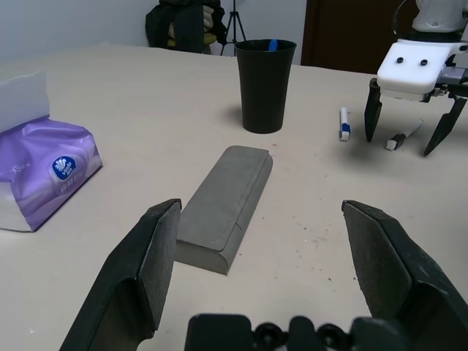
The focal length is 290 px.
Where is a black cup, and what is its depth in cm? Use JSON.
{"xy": [264, 69], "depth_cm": 35.2}
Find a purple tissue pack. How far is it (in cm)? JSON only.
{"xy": [49, 156], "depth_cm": 27.8}
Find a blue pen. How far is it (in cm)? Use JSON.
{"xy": [273, 44], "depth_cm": 39.4}
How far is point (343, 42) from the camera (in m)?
1.890
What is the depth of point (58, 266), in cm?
22.8
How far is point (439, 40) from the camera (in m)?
0.270
